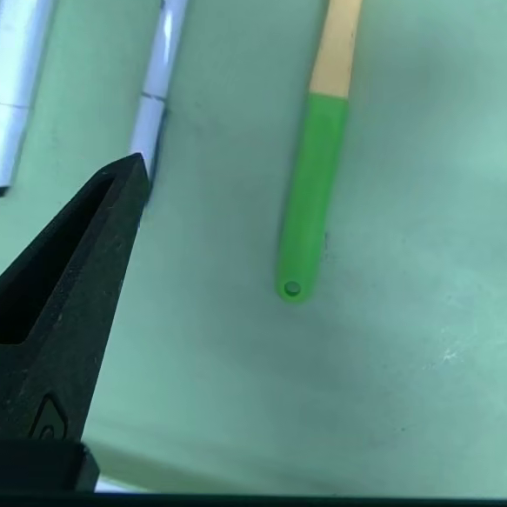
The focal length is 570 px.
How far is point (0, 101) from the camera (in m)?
0.213
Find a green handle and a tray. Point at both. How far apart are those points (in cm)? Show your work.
Green handle: pixel (324, 123), depth ≈ 20.5 cm
Tray: pixel (401, 388), depth ≈ 21.6 cm
Offset in the image plane ≈ 10.4 cm
Depth offset = 21.6 - 20.5 = 1.1 cm
Total distance = √(offset in the image plane² + depth offset²) = √(10.4² + 1.1²) = 10.5 cm
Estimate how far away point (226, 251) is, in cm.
21.7
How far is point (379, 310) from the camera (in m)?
0.215
